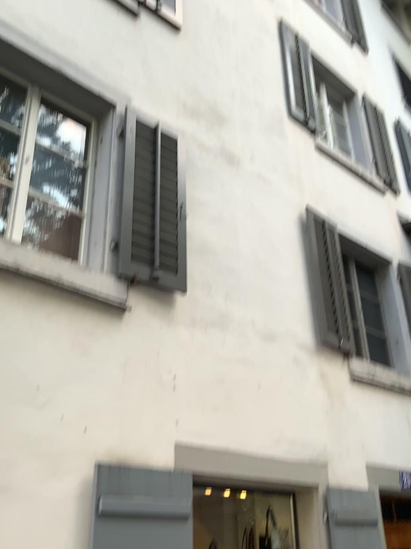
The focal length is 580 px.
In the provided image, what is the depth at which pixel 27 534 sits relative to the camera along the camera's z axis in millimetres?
2765

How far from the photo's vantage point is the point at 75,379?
3236 millimetres

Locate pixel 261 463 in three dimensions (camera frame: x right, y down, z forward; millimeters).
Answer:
(388, 1322, 4112)

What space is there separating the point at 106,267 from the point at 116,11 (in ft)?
7.50

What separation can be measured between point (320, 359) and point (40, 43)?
3.31m

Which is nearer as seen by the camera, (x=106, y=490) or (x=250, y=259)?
(x=106, y=490)

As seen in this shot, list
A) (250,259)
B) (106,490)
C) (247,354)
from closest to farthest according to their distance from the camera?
1. (106,490)
2. (247,354)
3. (250,259)

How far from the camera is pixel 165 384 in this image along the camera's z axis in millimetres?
3717

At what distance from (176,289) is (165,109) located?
61.8 inches

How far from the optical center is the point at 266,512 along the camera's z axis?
14.7 ft

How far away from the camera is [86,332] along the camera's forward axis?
340cm

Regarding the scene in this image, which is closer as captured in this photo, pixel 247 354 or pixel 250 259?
pixel 247 354

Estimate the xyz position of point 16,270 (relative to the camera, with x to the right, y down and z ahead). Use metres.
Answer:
(-1.04, -0.02, 3.17)

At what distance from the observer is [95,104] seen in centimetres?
422

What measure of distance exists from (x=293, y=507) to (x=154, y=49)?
3.85 m

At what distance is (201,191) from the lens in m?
4.63

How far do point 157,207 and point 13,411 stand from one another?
180cm

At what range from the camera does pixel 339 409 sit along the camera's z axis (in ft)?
16.1

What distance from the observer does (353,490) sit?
460 centimetres

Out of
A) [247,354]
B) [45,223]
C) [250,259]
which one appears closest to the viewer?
[45,223]

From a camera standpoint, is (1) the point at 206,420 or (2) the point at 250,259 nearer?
(1) the point at 206,420

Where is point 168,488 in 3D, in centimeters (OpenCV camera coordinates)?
(-21, 121, 333)

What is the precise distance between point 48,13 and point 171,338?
2.43 metres
